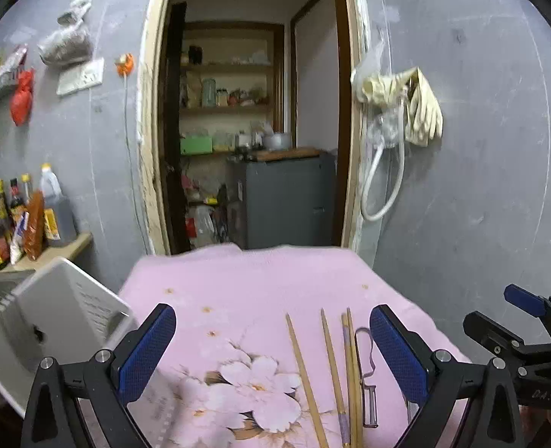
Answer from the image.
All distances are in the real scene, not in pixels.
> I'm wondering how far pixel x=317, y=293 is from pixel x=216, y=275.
17.5 centimeters
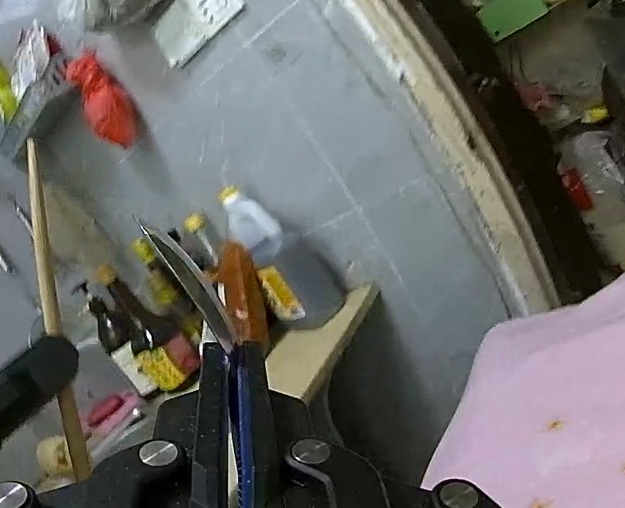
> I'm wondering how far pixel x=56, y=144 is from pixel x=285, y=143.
58.7 centimeters
